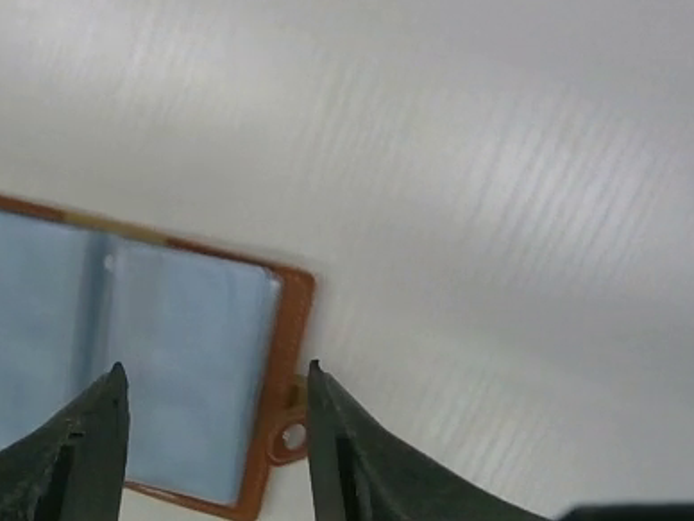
I need to center on the holder located at (8, 314). Shift left or right? Format: JSON
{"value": "left"}
How much further along its pointing direction must the tool tip go to reach the level of the holder located at (8, 314) in centimeters? Format: JSON
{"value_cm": 9.1}
